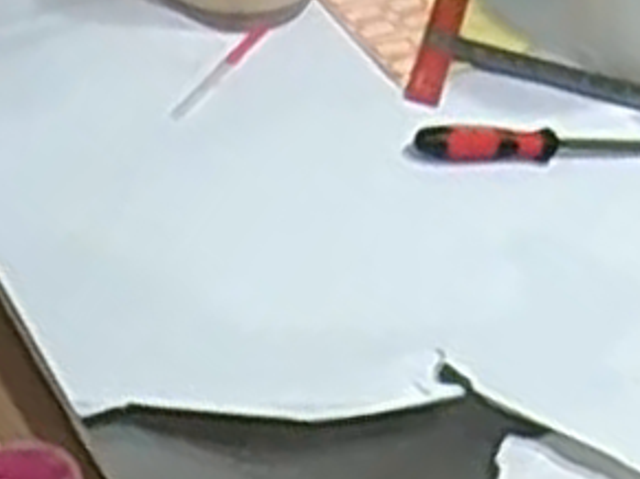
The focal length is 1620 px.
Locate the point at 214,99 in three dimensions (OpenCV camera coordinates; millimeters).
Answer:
(-45, -59, 684)

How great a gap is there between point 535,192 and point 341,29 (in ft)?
0.408

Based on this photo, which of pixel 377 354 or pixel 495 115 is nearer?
pixel 377 354

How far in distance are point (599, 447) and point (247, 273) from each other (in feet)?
0.472

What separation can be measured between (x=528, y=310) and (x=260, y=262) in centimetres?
10.4

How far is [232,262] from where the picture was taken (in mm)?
618

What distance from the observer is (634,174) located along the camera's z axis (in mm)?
684

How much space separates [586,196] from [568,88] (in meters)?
0.071

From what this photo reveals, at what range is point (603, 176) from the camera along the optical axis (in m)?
0.681

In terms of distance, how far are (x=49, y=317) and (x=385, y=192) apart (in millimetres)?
154

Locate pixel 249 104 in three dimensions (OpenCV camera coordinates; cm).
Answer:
(-3.0, -5.7, 68.5)

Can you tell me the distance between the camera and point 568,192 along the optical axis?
67.1cm

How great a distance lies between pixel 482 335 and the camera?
61.4 cm

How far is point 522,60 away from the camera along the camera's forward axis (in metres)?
0.737

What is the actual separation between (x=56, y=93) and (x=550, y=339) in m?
0.228

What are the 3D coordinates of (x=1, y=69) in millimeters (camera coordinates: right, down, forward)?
(-135, -72, 679)

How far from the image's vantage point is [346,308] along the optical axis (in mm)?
611

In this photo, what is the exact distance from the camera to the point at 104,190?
633 millimetres

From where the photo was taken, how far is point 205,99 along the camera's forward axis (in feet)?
2.244
